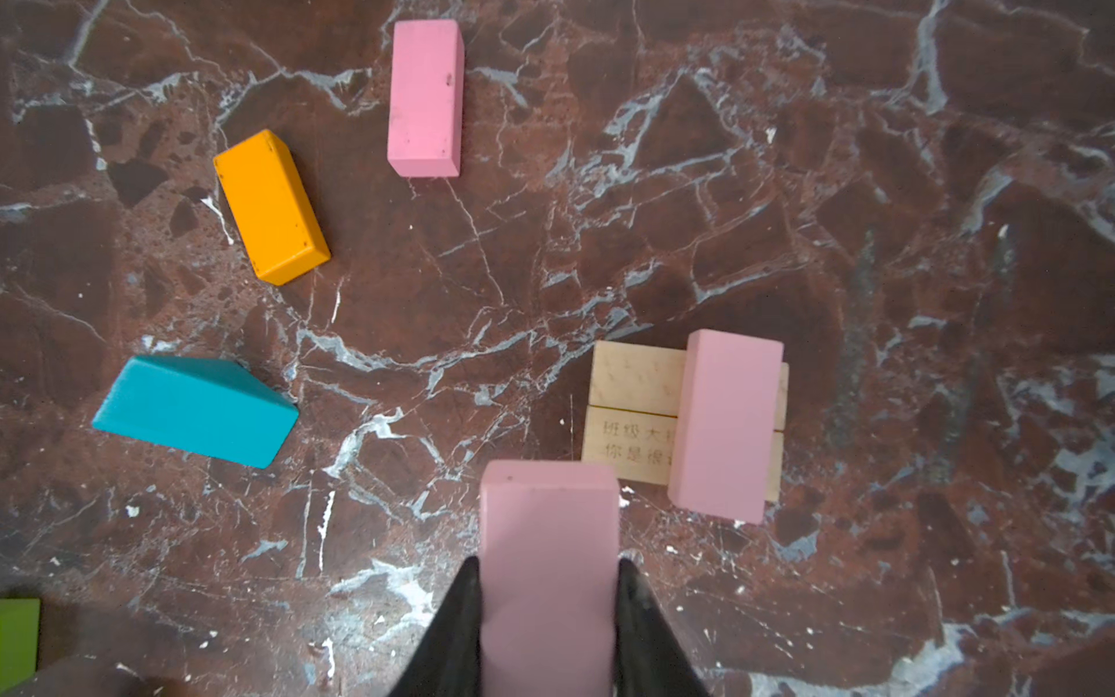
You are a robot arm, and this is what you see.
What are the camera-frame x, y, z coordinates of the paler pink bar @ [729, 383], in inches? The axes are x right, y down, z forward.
[2.6, 0.4, 5.5]
